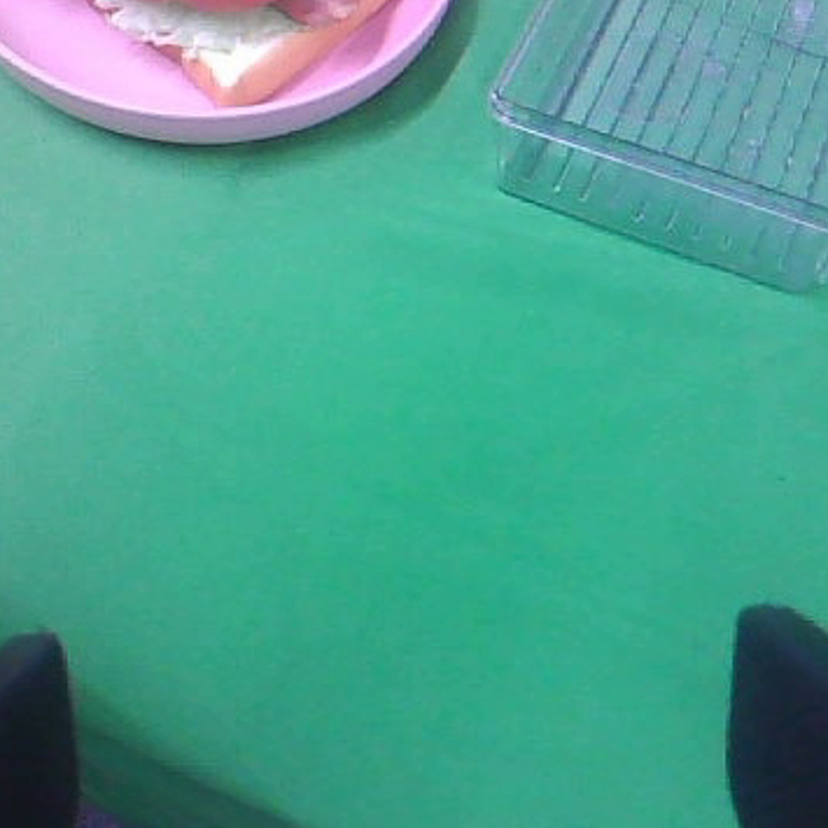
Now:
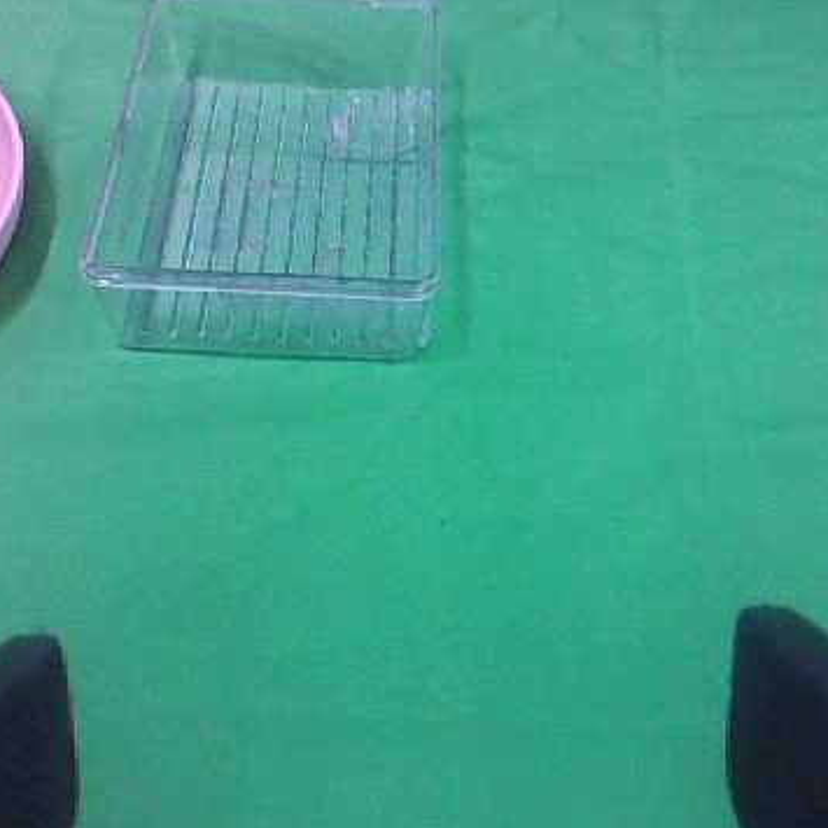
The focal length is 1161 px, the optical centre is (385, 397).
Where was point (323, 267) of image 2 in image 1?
[735, 163]
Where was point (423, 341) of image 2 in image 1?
[822, 278]
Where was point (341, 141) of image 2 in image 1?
[798, 26]
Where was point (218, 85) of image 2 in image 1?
out of view
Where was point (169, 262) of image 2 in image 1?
[571, 113]
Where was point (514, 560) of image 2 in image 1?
out of view
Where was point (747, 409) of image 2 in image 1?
out of view
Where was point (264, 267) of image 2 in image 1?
[671, 146]
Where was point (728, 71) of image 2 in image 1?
out of view
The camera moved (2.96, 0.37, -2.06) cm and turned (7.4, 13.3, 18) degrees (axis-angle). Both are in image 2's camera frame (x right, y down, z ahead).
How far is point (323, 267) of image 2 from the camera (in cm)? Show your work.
Same point in image 1: (735, 163)
Lens distortion: small
Without the rotation = (735, 163) rotated by (-7.4, -13.3, -18) degrees = (394, 269)
Shift in x = 394 − 323 = 71 px
Pixels from centre = 394 − 385 = 9 px
Depth = (focal length × move right − pixels from centre × move ahead) / shift = (1161 × 2.96 − 9 × (-2.06)) / 71 = (3436.56 − (-18.54)) / 71 = 3455.1 / 71 = 48.7 cm
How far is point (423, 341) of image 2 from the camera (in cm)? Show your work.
Same point in image 1: (822, 278)
Lens distortion: small
Without the rotation = (822, 278) rotated by (-7.4, -13.3, -18) degrees = (504, 349)
Shift in x = 504 − 423 = 81 px
Pixels from centre = 504 − 385 = 119 px
Depth = (focal length × move right − pixels from centre × move ahead) / shift = (1161 × 2.96 − 119 × (-2.06)) / 81 = (3436.56 − (-245.14)) / 81 = 3681.7 / 81 = 45.5 cm
